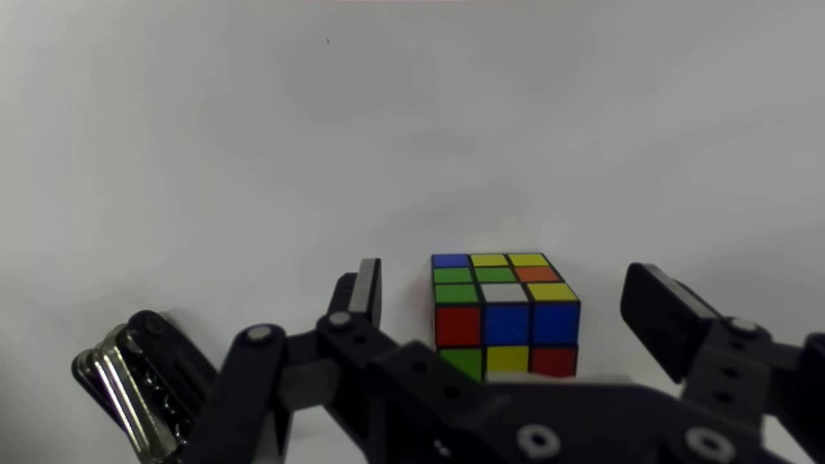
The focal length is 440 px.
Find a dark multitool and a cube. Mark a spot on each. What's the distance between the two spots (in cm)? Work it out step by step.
Dark multitool: at (155, 380), depth ≈ 20.8 cm
Cube: at (506, 316), depth ≈ 16.1 cm
Offset in the image plane ≈ 16.0 cm
Depth offset = 20.8 - 16.1 = 4.7 cm
Total distance = √(offset in the image plane² + depth offset²) = √(16.0² + 4.7²) = 16.7 cm
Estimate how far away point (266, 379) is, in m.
0.09
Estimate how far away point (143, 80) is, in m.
0.19
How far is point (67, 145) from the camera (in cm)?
19.7
